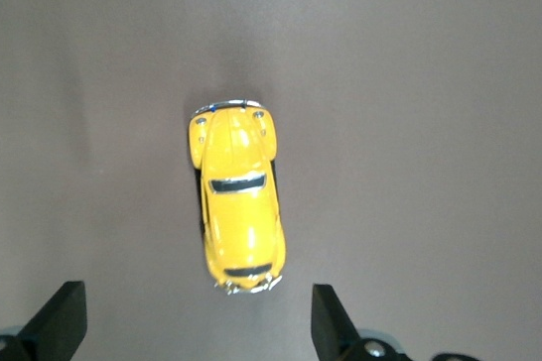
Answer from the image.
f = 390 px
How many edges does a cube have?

12 edges

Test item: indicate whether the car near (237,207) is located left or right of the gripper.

right

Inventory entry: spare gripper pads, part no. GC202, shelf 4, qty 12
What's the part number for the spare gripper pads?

GC202

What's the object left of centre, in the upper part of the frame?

A yellow toy car

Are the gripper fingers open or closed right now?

Open, spread apart

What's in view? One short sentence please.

A yellow toy car on a plain grey surface, with two dark gripper fingers at the bottom edge.

